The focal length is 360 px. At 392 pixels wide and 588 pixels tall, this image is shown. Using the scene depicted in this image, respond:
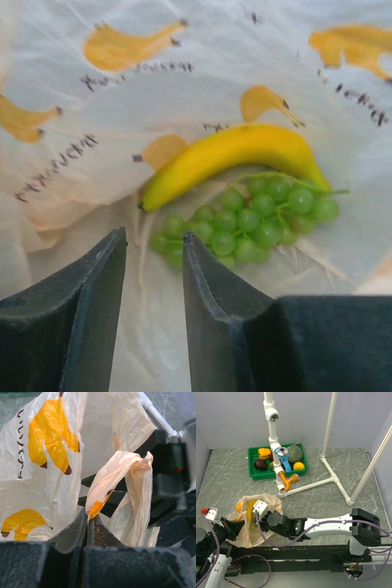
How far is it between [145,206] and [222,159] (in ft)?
0.243

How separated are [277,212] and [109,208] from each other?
0.467ft

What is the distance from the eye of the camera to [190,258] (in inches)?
4.40

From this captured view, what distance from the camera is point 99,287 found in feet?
0.291

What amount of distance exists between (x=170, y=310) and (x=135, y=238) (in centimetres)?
6.6

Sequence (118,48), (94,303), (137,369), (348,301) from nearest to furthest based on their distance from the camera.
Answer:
(348,301)
(94,303)
(118,48)
(137,369)

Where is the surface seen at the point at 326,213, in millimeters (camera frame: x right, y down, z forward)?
(97, 13, 274)

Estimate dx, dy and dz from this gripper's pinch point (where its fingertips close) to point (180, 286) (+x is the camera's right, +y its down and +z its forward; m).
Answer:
(0.006, 0.056, 0.144)

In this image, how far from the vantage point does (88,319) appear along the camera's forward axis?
0.075 metres

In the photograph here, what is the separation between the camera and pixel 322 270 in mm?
308

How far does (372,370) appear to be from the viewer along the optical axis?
3.1 cm

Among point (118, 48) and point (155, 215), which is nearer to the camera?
point (118, 48)

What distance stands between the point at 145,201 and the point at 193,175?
45 millimetres

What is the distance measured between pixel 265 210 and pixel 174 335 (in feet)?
0.399

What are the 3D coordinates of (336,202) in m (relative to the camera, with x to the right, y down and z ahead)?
(0.106, 0.005, 0.280)

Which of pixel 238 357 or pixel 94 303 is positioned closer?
pixel 238 357

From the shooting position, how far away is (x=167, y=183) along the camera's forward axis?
282 millimetres

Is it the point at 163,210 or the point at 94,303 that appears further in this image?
the point at 163,210

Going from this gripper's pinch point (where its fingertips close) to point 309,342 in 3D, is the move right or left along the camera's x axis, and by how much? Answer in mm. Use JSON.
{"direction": "right", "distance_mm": 29}

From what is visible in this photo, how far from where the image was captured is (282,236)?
0.943ft

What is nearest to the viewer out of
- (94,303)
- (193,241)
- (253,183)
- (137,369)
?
(94,303)

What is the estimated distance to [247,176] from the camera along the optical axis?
0.318 meters

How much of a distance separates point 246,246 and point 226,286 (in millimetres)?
193

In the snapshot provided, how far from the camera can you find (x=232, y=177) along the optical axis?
1.075ft

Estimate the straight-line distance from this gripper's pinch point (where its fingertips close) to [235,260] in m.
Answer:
0.166

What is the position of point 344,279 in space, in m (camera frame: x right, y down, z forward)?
(0.124, 0.069, 0.307)

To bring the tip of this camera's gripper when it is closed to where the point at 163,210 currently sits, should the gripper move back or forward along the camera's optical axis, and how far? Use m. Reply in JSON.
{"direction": "forward", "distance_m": 0.166}
